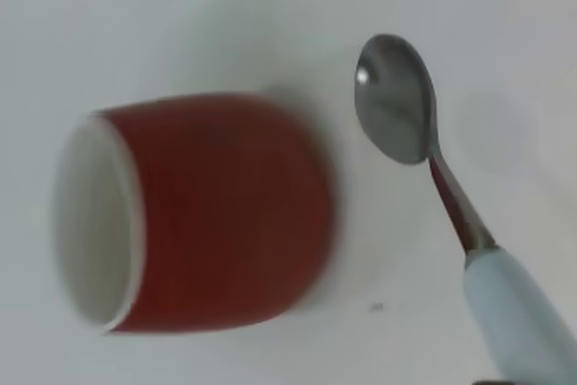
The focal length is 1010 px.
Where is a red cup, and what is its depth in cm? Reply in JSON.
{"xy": [193, 201], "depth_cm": 34.9}
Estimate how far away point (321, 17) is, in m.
0.390
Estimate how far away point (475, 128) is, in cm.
32.9
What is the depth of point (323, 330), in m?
0.399
